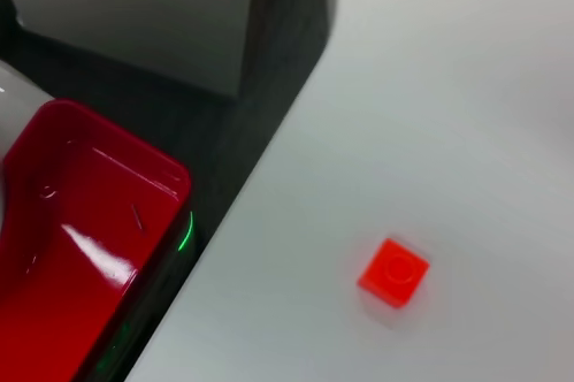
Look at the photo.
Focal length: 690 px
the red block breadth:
1.6 centimetres
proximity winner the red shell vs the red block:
the red block
